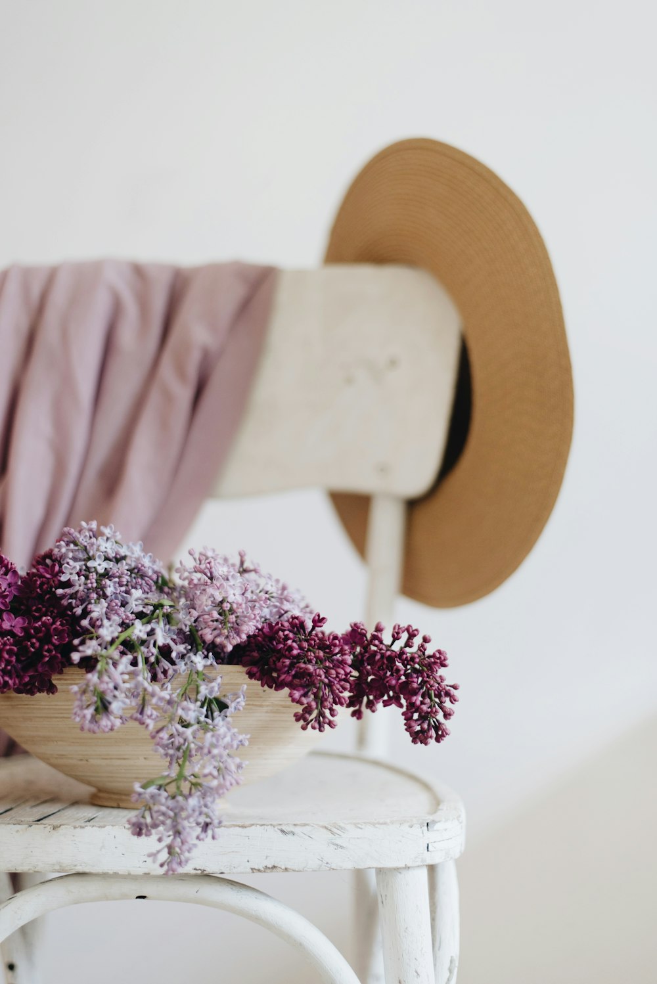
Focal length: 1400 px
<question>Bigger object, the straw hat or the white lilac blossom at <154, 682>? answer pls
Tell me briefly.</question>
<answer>Probably the straw hat.</answer>
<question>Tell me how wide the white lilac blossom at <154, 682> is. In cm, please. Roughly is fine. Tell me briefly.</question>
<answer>Probably around 12 cm.</answer>
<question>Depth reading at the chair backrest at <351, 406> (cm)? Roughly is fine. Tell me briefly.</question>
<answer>Approximately 125 cm.</answer>
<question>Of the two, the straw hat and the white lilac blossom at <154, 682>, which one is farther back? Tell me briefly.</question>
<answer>The straw hat is deeper.</answer>
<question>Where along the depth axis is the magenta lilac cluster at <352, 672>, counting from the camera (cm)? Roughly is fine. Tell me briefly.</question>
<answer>I'd estimate 82 cm.</answer>
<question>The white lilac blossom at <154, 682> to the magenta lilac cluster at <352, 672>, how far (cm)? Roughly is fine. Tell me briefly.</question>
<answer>Around 12 cm.</answer>
